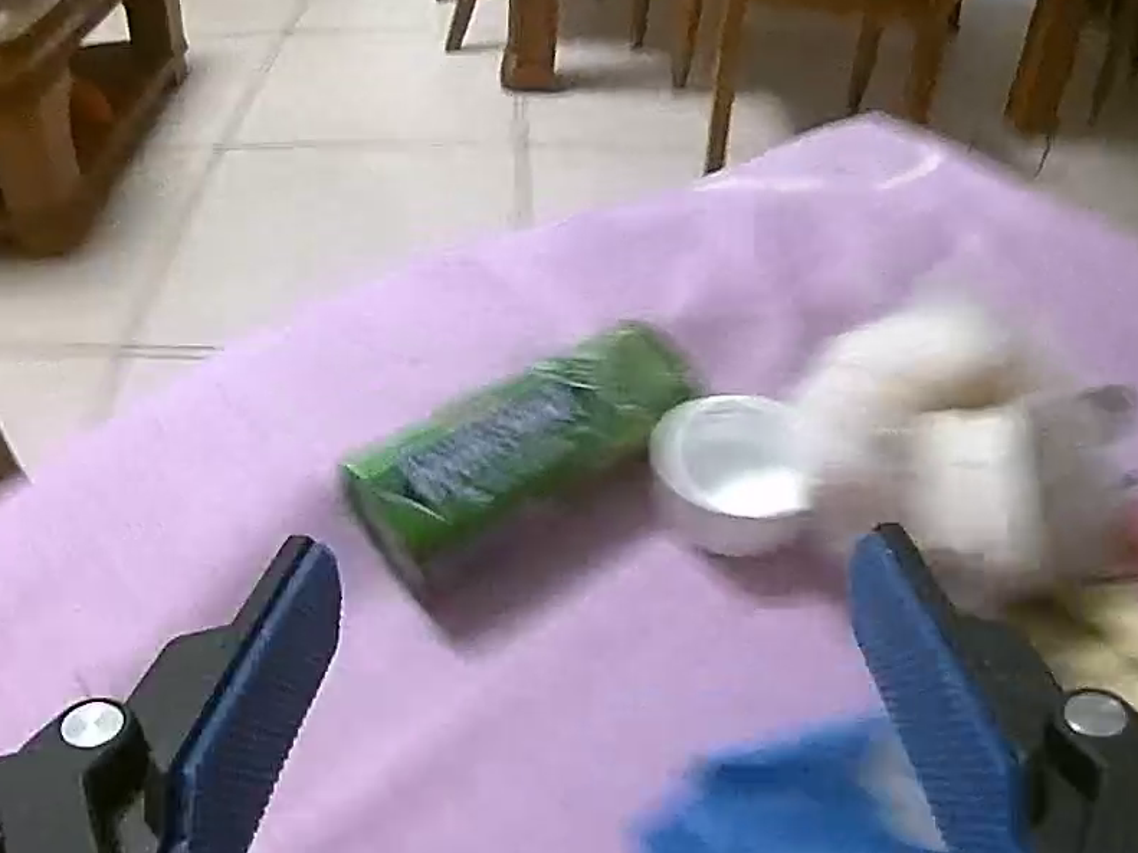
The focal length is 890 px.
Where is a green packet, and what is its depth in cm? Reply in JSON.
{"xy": [524, 455], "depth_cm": 18.9}
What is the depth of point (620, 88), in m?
1.990
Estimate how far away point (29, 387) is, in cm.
113.6
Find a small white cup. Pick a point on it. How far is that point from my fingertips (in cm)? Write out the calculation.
Where the fingertips would meet: at (596, 557), depth ≈ 13.1 cm
Small white cup: at (733, 476), depth ≈ 20.0 cm
Ahead = object depth - fingertip depth = 20.0 - 13.1 = 6.9 cm
Right of the fingertips ≈ 3.1 cm
Down from the fingertips ≈ 0.0 cm
Total distance = sqrt(ahead^2 + right^2 + down^2) = sqrt(6.9^2 + 3.1^2 + 0.0^2) = 7.6 cm
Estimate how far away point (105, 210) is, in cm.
149.0
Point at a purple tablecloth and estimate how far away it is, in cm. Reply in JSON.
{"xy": [358, 800], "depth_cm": 14.5}
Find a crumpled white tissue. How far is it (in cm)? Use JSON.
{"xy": [934, 426], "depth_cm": 16.0}
